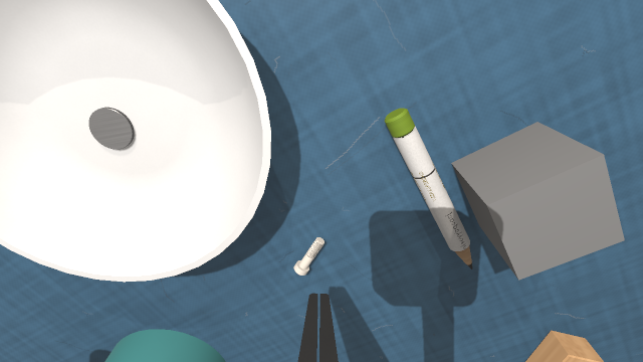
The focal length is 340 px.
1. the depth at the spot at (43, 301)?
Its depth is about 20.2 centimeters.
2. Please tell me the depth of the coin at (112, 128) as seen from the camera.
About 14.7 centimeters from the camera.
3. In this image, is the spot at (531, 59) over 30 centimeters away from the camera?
no
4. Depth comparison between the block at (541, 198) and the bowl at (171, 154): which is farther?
That's the bowl.
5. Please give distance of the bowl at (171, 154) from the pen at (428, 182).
11.7 centimeters
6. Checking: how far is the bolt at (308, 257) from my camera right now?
The depth is 17.5 centimeters.
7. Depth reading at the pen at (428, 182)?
Roughly 15.0 centimeters.
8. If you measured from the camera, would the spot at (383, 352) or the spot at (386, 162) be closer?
the spot at (386, 162)
